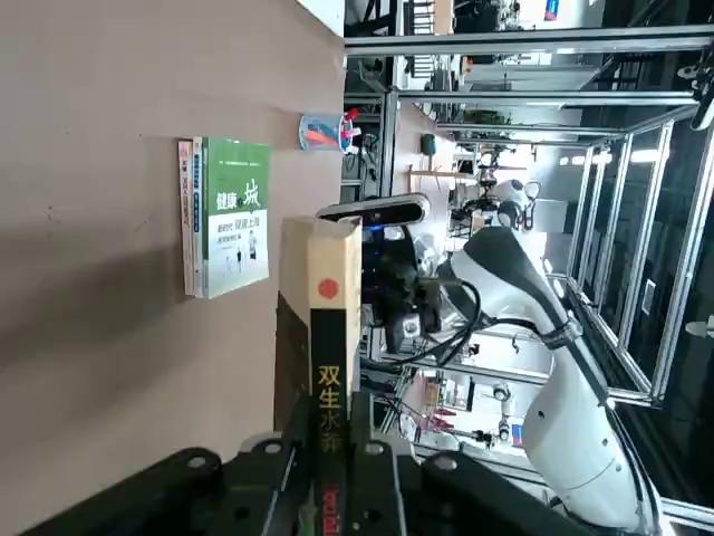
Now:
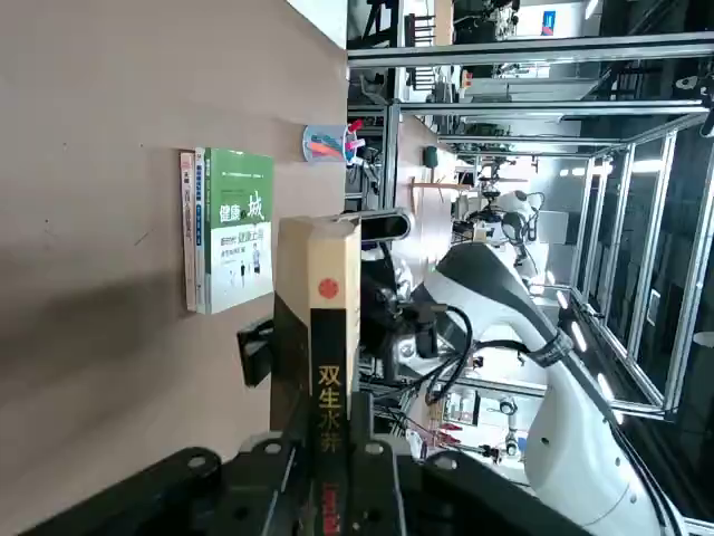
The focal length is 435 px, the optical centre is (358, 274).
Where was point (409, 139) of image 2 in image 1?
[407, 126]
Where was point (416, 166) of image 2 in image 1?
[414, 154]
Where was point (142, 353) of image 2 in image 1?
[142, 335]
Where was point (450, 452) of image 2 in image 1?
on the gripper
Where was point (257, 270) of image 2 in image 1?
[253, 256]
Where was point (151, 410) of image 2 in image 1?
[150, 389]
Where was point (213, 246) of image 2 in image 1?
[210, 232]
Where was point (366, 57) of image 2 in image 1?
[364, 45]
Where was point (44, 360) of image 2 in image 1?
[49, 339]
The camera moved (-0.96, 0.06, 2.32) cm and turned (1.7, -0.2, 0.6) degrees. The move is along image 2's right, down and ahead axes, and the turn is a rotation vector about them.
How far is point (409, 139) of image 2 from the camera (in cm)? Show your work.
In image 1: (407, 126)
Lens distortion: small
With the camera's turn undone = (407, 126) rotated by (-1.7, 0.2, -0.6) degrees = (407, 140)
Disparity in x = 407 − 409 = -2 px, too small to triangulate
Depth by eye ≈ 208.2 cm
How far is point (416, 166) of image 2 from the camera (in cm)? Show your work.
In image 1: (414, 154)
Lens distortion: small
With the camera's turn undone = (414, 154) rotated by (-1.7, 0.2, -0.6) degrees = (414, 167)
Disparity in x = 414 − 416 = -2 px, too small to triangulate
Depth by eye ≈ 228.9 cm
